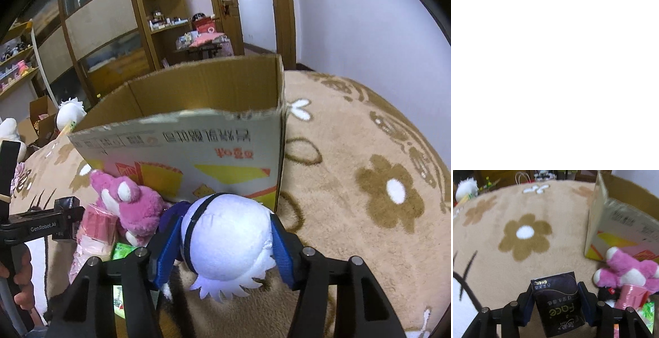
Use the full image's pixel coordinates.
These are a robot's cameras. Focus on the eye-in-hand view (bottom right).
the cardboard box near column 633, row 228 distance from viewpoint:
8.4 cm
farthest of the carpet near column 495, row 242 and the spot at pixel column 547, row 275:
the carpet near column 495, row 242
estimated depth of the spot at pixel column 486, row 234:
20.0 cm
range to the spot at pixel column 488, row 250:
17.8 cm
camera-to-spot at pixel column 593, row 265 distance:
16.3 cm
